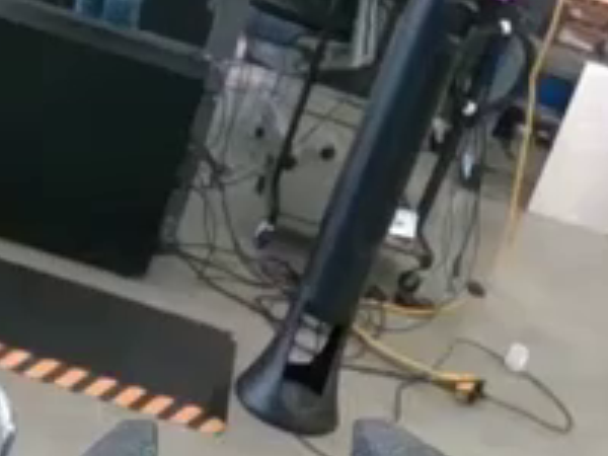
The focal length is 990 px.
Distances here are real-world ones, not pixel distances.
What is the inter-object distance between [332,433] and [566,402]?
35.71 inches

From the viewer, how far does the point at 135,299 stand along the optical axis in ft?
8.045

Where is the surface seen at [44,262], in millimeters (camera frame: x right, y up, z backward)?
(-666, -90, -2479)

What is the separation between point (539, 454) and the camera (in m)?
2.463

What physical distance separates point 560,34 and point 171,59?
2.579m

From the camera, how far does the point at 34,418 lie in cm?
184.3

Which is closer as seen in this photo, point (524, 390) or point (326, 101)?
point (524, 390)

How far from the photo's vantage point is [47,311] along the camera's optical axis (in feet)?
7.367

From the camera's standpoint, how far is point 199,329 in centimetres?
242.6

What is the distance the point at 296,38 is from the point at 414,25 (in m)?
1.428

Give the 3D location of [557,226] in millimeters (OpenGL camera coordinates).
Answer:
(1099, -5, -4562)

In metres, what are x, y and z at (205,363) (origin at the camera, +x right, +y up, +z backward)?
(-0.232, -0.313, -2.267)

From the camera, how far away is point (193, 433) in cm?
199.8

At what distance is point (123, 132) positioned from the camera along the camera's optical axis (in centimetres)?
247.4

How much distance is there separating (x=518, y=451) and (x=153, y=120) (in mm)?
1201

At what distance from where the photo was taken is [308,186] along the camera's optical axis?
3471 mm

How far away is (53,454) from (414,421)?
3.167 feet

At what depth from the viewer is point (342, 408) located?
233.7 centimetres

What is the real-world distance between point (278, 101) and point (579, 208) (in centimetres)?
173.2
